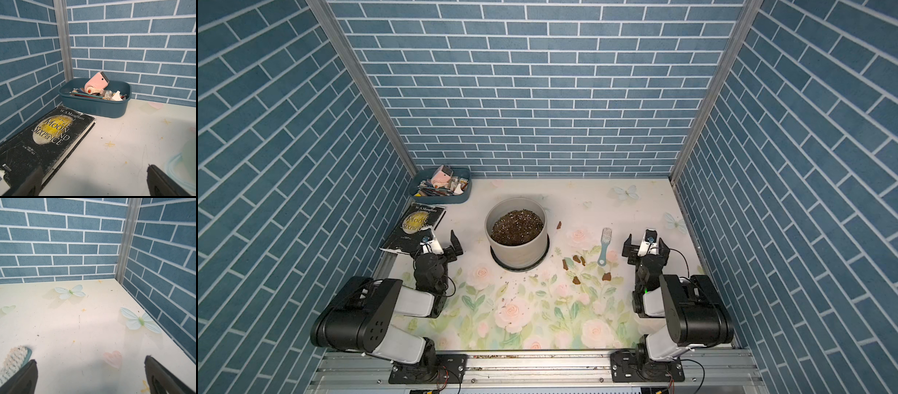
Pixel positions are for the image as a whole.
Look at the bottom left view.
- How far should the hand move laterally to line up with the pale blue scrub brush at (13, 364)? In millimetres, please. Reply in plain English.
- The side offset from the fingertips to the pale blue scrub brush at (13, 364) works out to 132 mm left.
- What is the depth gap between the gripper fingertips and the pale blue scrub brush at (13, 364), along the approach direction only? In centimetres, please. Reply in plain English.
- Counting only the direction the gripper points, the pale blue scrub brush at (13, 364) is ahead of the jaw tips by 6.1 cm.
